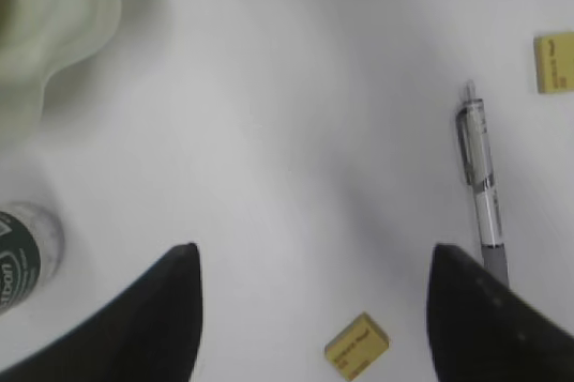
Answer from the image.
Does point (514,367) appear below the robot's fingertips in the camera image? Yes
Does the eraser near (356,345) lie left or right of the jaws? Right
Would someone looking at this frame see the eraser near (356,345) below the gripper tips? Yes
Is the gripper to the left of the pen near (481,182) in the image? Yes
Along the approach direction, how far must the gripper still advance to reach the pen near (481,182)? Around 0.167 m
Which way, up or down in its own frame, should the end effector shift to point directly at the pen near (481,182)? Down
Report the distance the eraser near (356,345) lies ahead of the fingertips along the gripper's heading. Around 0.139 m
